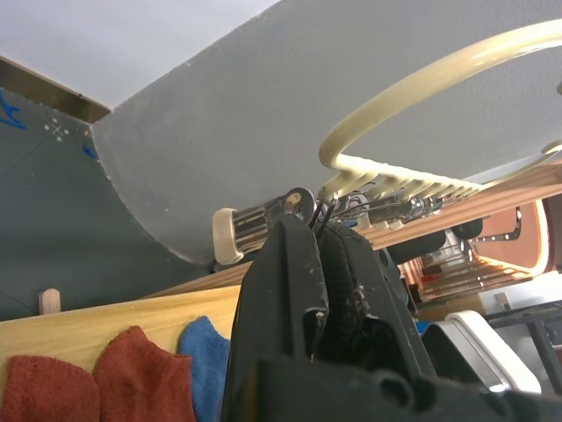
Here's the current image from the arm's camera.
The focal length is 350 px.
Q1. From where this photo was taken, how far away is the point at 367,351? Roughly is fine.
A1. Looks like 0.06 meters.

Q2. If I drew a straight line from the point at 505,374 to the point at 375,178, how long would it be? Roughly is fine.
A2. It's about 0.11 meters.

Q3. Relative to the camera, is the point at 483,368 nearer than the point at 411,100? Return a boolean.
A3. false

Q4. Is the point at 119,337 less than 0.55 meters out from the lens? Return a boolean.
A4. true

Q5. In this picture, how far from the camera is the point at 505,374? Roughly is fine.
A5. Looks like 0.14 meters.

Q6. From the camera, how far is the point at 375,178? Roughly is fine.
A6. It's about 0.10 meters away.

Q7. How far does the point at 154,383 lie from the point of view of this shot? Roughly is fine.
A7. Close to 0.29 meters.

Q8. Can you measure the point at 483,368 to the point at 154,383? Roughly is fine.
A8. Approximately 0.25 meters.

